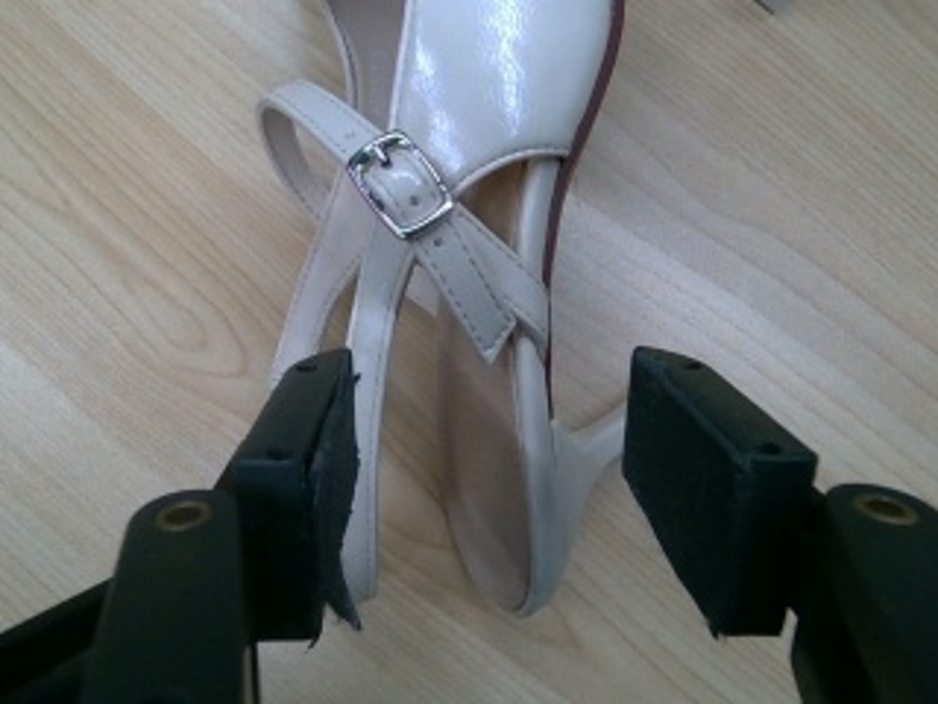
**Sanity check: how long is the buckle really? I need it in millimetres. No need to be exact. Just the number.**
17

**Set the gripper width for the buckle: how wide is it? I need it in millimetres. No need to be exact. Just the number.**
12

**How far would I have to move to get from the pale leather sandal @ (476, 74) to the buckle @ (414, 177) in a straight line? I need it in millimetres. No need to be exact. Just the number.**
30

**How far does the camera sit from the pale leather sandal? I need it in millimetres. No need to be exact. Just the number.**
120

